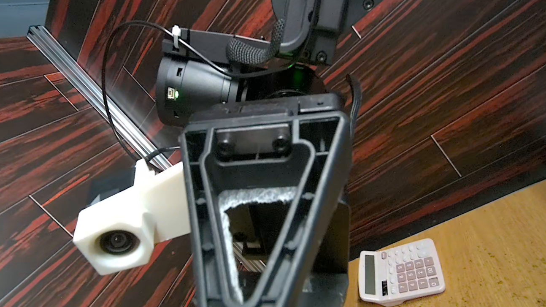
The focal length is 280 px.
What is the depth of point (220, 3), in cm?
54.2
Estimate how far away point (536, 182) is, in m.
0.485
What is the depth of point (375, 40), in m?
0.489
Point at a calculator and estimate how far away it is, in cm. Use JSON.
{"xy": [399, 272], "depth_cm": 52.5}
